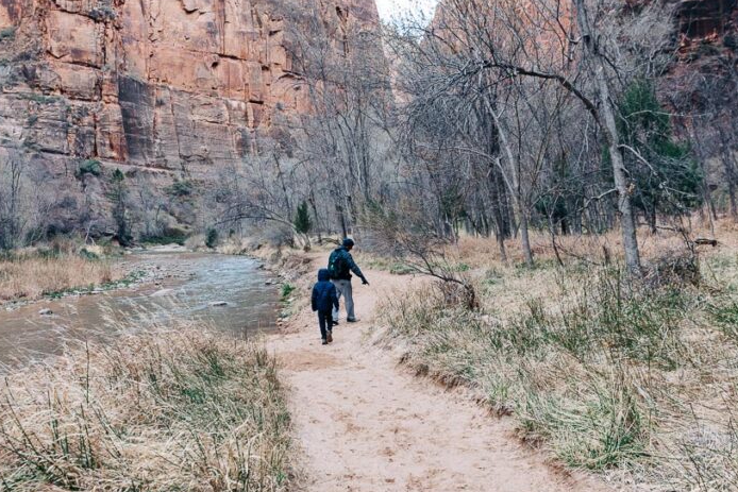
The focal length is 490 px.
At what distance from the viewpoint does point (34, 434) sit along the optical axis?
3.21 metres

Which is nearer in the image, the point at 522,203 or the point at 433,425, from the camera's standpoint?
the point at 433,425

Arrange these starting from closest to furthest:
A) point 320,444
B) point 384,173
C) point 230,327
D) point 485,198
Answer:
1. point 320,444
2. point 230,327
3. point 485,198
4. point 384,173

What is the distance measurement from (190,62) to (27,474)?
6821 cm

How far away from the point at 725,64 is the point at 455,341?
934 inches

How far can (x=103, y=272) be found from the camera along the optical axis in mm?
22258

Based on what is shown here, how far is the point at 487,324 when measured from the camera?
22.0ft

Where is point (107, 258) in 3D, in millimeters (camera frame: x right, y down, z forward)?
(-15964, 706, 30700)

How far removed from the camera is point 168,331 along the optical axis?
621 centimetres

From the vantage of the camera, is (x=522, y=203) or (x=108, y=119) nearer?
(x=522, y=203)

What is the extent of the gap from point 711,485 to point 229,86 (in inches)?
2730

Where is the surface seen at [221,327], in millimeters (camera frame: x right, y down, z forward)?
(-3384, 1857, 11599)

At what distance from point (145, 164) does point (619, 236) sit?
54.4 metres

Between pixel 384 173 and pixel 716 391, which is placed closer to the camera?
pixel 716 391

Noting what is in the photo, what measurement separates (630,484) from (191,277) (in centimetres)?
2284

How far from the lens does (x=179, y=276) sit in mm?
24138

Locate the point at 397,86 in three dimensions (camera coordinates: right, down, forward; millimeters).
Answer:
(982, -5523, 16735)

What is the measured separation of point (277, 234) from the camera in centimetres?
3397

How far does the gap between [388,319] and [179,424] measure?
193 inches

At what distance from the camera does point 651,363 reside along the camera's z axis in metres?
4.33

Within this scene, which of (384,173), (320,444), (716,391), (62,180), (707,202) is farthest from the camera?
(62,180)

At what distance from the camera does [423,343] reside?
6859 millimetres

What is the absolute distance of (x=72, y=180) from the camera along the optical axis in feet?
157
